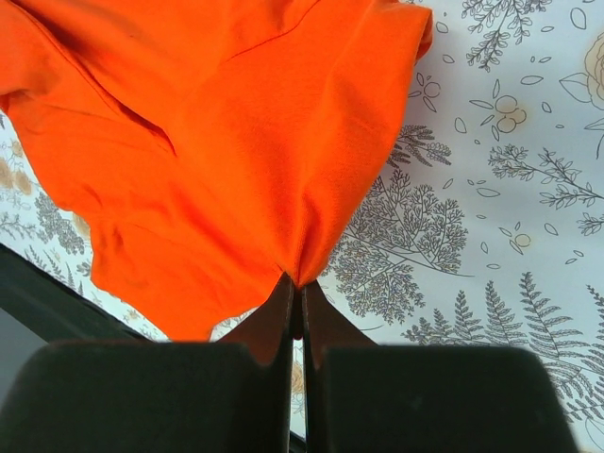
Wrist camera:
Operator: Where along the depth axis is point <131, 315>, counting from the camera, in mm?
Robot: 405 mm
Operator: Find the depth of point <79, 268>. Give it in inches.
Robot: 16.6 in
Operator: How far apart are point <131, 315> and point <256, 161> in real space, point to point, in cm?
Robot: 30.3 cm
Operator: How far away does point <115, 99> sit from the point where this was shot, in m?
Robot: 0.277 m
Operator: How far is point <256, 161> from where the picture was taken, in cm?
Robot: 18.5 cm
